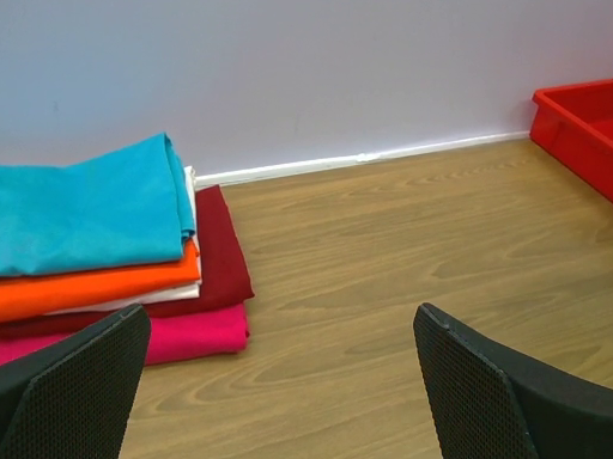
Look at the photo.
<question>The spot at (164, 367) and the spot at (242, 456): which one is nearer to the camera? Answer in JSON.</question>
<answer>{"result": "spot at (242, 456)"}</answer>
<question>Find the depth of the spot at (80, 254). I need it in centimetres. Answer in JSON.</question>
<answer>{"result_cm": 41.7}</answer>
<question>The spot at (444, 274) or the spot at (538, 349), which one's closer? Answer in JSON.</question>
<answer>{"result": "spot at (538, 349)"}</answer>
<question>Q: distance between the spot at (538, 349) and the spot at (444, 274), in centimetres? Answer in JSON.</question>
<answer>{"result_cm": 13.0}</answer>
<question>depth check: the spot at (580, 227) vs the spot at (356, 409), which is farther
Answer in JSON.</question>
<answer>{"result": "spot at (580, 227)"}</answer>
